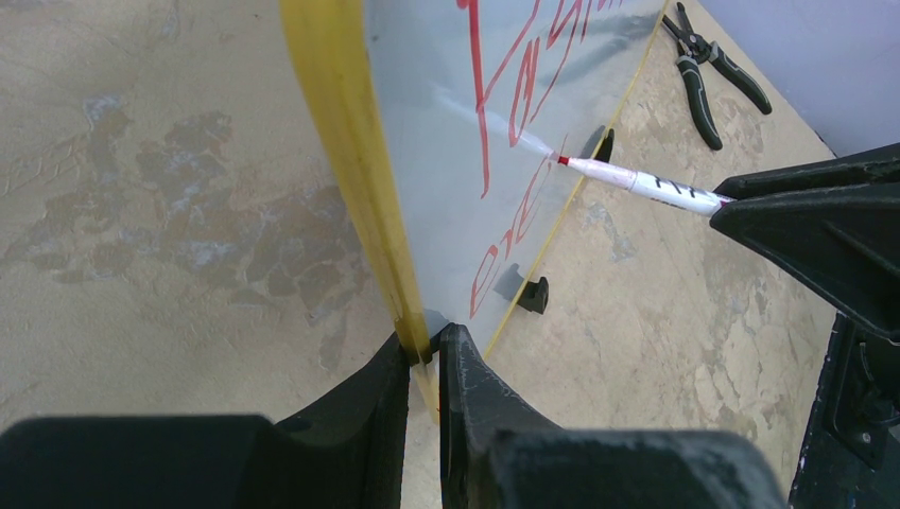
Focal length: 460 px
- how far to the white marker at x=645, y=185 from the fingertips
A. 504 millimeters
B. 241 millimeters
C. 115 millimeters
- C
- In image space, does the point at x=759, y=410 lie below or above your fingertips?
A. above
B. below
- B
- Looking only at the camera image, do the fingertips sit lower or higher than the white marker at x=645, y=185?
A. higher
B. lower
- B
